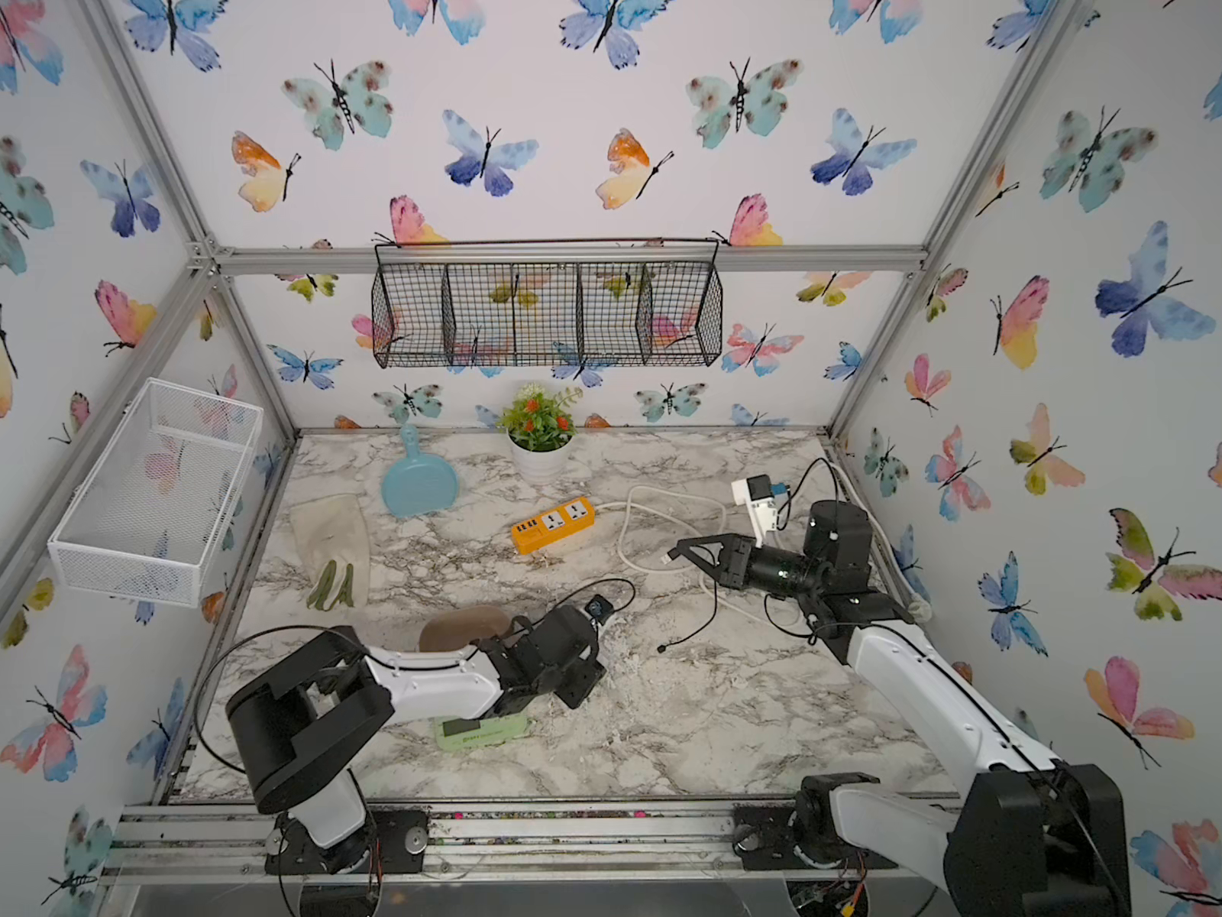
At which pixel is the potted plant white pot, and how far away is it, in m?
(538, 468), 1.103 m
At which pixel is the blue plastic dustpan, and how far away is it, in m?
(415, 484), 1.131 m
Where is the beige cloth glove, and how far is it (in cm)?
(328, 529), 106.4 cm
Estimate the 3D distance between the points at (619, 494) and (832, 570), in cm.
52.5
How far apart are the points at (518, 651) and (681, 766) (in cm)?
32.7
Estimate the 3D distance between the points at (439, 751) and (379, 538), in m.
0.398
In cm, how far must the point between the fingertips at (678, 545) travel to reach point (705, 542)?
4.0
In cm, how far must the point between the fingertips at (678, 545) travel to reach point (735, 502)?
9.6
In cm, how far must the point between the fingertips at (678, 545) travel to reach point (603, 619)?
14.3
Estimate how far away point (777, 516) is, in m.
0.729
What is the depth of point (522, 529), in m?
1.041
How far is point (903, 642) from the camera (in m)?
0.548
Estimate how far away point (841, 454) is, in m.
1.261
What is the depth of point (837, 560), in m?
0.632
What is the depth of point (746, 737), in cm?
84.2
